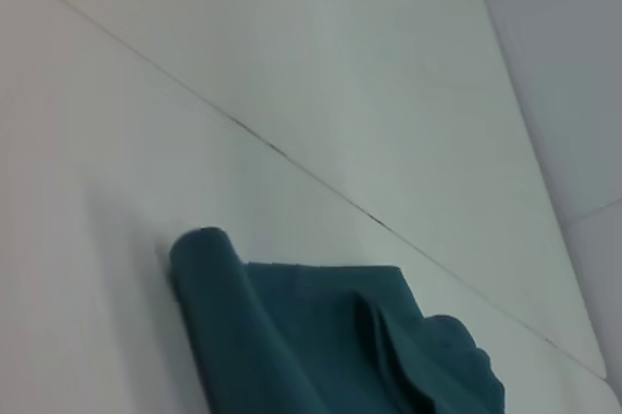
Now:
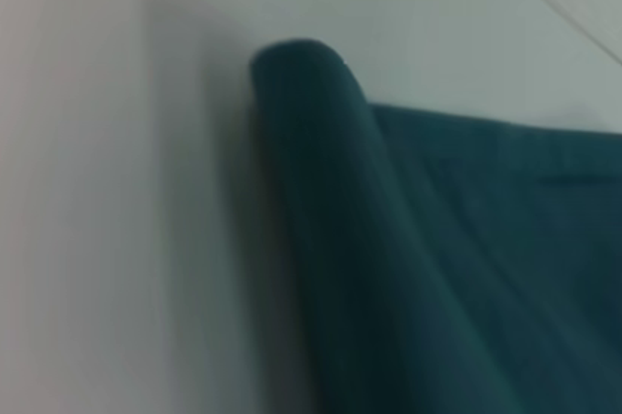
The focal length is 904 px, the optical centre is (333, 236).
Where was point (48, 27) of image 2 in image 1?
[52, 227]
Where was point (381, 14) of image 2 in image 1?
[221, 196]
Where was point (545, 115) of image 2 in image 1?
[326, 252]
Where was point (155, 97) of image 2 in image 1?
[109, 262]
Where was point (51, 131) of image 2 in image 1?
[62, 287]
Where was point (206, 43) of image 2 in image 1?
[130, 227]
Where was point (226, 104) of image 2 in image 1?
[146, 263]
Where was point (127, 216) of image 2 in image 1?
[106, 333]
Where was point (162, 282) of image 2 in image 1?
[128, 371]
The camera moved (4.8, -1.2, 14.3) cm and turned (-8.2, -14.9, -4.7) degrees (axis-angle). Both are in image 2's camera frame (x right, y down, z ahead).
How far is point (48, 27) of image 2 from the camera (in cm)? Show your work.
Match in image 1: (52, 227)
Lens distortion: small
Without the rotation = (52, 227) rotated by (8.2, 14.9, 4.7) degrees = (301, 86)
Shift in x = 301 − 48 = 253 px
Pixels from centre = 301 − 333 = -32 px
Depth = (focal length × move right − pixels from centre × move ahead) / shift = (904 × 4.8 − (-32) × 14.3) / 253 = (4339.2 − (-457.6)) / 253 = 4796.8 / 253 = 19.0 cm
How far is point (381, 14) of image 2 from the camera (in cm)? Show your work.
Match in image 1: (221, 196)
Lens distortion: small
Without the rotation = (221, 196) rotated by (8.2, 14.9, 4.7) degrees = (467, 64)
Shift in x = 467 − 381 = 86 px
Pixels from centre = 467 − 333 = 134 px
Depth = (focal length × move right − pixels from centre × move ahead) / shift = (904 × 4.8 − 134 × 14.3) / 86 = (4339.2 − 1916.2) / 86 = 2423 / 86 = 28.2 cm
